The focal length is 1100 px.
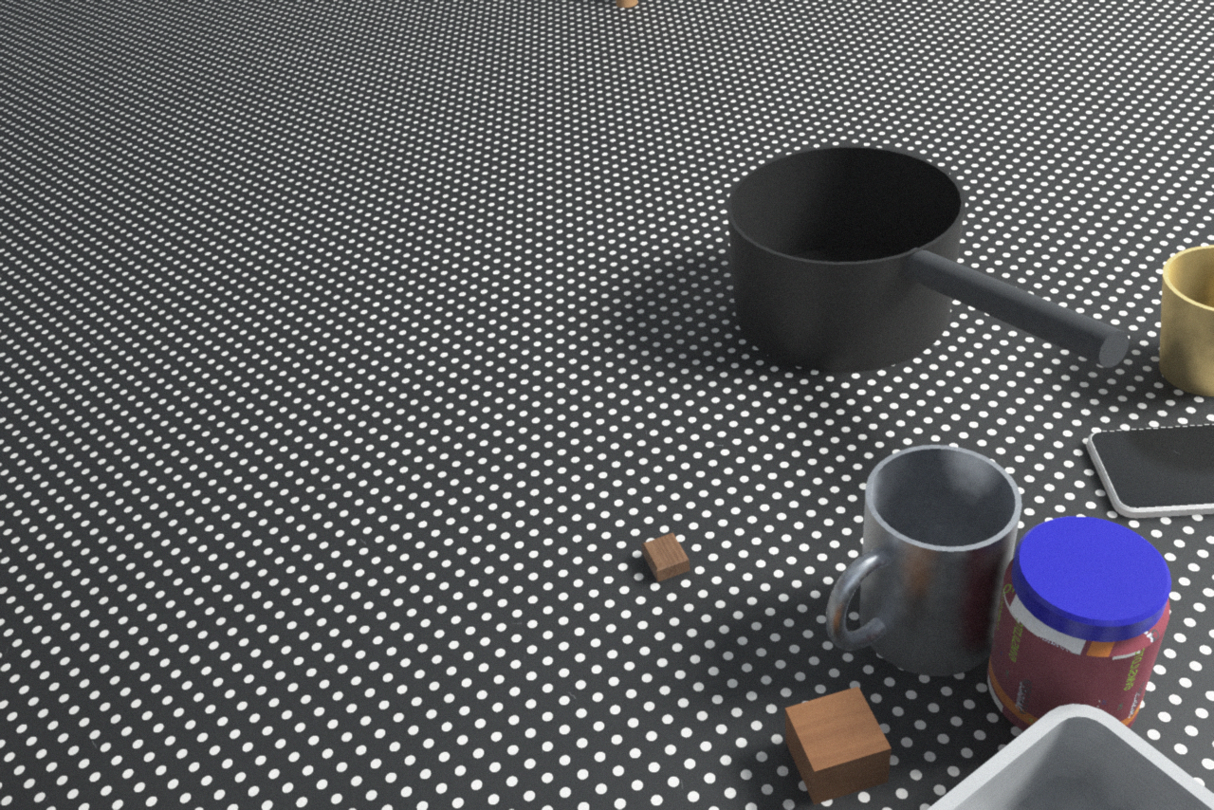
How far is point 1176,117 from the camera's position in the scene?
1029mm

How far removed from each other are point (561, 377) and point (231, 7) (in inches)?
42.08

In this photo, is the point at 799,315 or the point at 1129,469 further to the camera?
the point at 799,315

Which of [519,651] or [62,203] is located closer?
[519,651]

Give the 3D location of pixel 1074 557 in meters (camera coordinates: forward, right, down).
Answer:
(0.519, 0.221, 0.072)

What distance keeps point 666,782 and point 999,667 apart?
179 mm

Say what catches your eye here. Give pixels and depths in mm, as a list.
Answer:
- jar [1078, 620]: 493 mm

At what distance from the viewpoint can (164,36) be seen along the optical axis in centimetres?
152.7

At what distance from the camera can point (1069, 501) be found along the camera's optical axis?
2.229ft

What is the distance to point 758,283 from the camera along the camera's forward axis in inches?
31.02

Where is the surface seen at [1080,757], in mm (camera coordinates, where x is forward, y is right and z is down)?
(525, 227, 169)

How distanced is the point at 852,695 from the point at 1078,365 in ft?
1.15

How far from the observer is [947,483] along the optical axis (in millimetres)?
600

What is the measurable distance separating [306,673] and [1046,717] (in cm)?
40.4

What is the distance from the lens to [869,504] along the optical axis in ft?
1.84

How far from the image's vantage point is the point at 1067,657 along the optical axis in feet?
1.66

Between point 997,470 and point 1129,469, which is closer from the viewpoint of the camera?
point 997,470

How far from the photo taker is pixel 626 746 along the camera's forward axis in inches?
22.95
